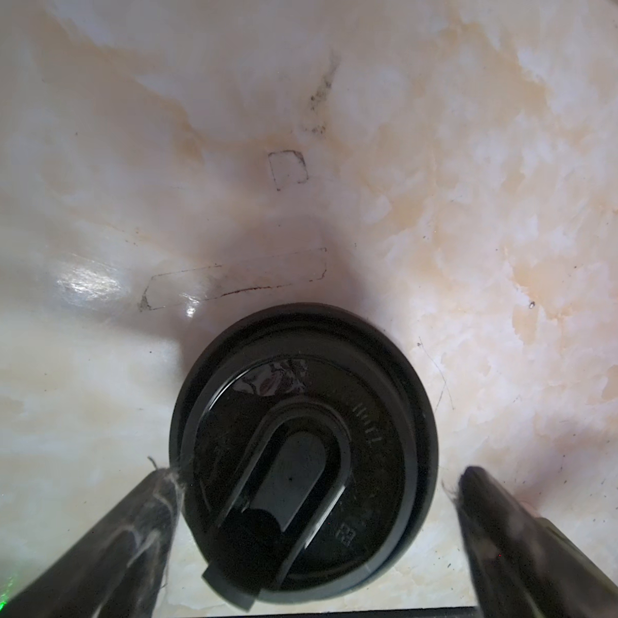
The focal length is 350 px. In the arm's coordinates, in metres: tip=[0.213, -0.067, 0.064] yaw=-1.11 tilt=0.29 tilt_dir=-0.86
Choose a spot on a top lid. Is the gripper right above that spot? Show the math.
Top lid: pixel (304, 444)
Spot straight below the gripper: (306, 481)
Offset right in the image ≈ 0.000 m
Offset up in the image ≈ 0.009 m
Image right, in the arm's axes = (cos(yaw), sin(yaw)) = (cos(-1.11), sin(-1.11)) = (0.445, -0.896)
Image up, in the arm's axes = (-sin(yaw), cos(yaw)) = (0.896, 0.445)
Move = offset right * image right + offset up * image up = 0.000 * (0.445, -0.896) + 0.009 * (0.896, 0.445) = (0.008, 0.004) m
Goal = tip + move = (0.213, -0.067) + (0.008, 0.004) = (0.221, -0.063) m
Length of the move = sqrt(0.008^2 + 0.004^2) = 0.009 m
Lined up (within 0.02 m)? 0.009 < 0.02, so yes
